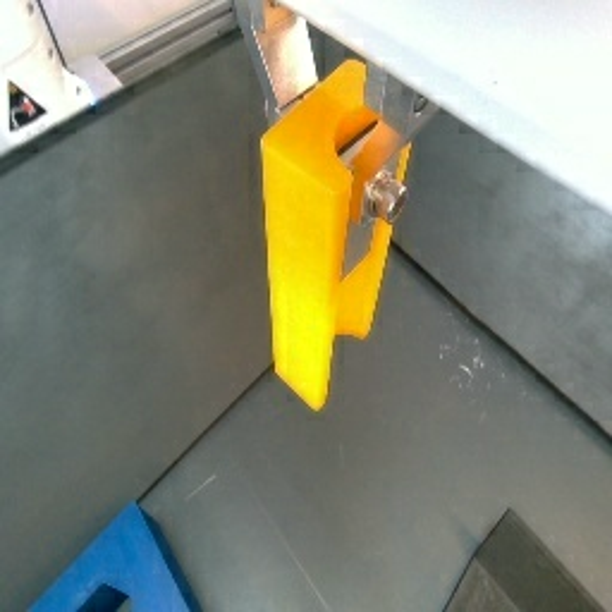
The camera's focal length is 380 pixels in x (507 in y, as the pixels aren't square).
Measured in 3D, the distance from point <194, 572> to point <441, 235> is 33.6 centimetres.
Measured in 3D, the distance from point <182, 158> to point <44, 221> is 10.8 centimetres.
Measured in 3D, the distance from point <130, 572> to point <144, 56> is 68.0 centimetres.
The estimated depth of point <182, 158> from the camera is 31.2 centimetres.
The depth of point <144, 56> is 69.1 centimetres.
Along the optical axis, point <441, 235> is offset behind point <194, 572> by 10.9 centimetres.
The z-distance from the camera to point <130, 572> is 24.8 centimetres.
Seen from the camera, point <309, 589> lies at a depth of 28.5 centimetres.
